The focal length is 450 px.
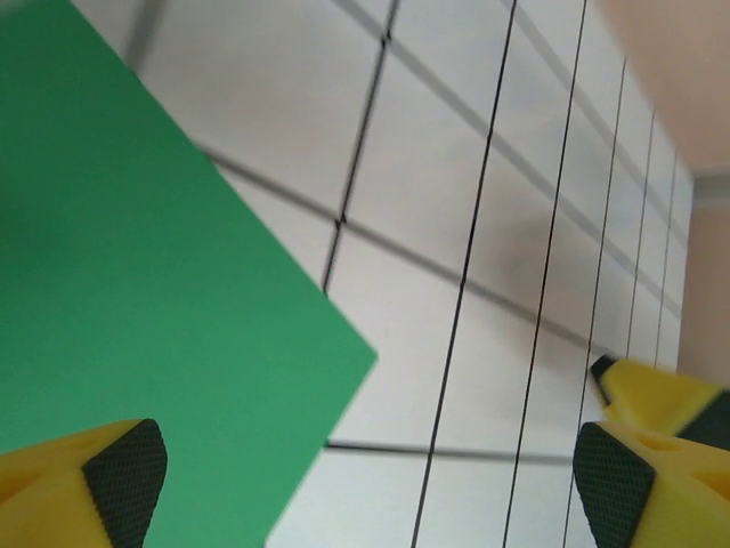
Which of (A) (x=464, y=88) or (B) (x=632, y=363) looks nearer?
(B) (x=632, y=363)

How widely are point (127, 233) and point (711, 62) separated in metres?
0.60

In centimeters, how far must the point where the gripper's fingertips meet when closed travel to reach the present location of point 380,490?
15.3

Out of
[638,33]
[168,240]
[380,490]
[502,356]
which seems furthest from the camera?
[638,33]

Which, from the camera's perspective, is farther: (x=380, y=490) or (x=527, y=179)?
(x=527, y=179)

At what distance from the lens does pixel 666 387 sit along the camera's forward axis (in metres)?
0.18

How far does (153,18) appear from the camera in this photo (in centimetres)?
15.4

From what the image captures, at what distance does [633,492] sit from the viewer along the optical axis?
0.07 meters

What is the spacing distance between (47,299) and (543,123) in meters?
0.34

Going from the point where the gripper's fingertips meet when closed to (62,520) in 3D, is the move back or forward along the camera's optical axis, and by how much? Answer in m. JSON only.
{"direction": "back", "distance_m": 0.028}

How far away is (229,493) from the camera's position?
17.3cm

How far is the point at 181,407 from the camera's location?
16.1 cm

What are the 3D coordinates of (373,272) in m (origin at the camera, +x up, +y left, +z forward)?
(0.002, -0.005, 0.224)

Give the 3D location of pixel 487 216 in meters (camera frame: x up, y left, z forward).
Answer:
(0.039, -0.080, 0.291)

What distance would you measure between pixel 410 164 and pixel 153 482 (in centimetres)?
19.3

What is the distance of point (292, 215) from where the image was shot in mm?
192

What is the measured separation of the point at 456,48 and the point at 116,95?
199mm

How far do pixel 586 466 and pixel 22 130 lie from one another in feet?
0.56

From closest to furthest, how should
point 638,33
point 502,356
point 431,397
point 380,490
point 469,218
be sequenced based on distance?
point 380,490, point 431,397, point 469,218, point 502,356, point 638,33

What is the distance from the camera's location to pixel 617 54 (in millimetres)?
444

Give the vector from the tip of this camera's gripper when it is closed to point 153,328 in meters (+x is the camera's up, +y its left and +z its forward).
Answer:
(0.017, 0.073, 0.060)

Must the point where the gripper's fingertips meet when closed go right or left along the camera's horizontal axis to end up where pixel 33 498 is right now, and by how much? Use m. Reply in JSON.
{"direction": "left", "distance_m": 0.048}

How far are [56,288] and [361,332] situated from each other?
0.13 metres

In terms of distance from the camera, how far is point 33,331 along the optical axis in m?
0.13

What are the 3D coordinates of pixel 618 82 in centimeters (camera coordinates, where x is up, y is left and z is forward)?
(19.4, -25.6, 44.7)

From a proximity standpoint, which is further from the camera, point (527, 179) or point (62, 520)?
point (527, 179)

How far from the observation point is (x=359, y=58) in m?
0.22
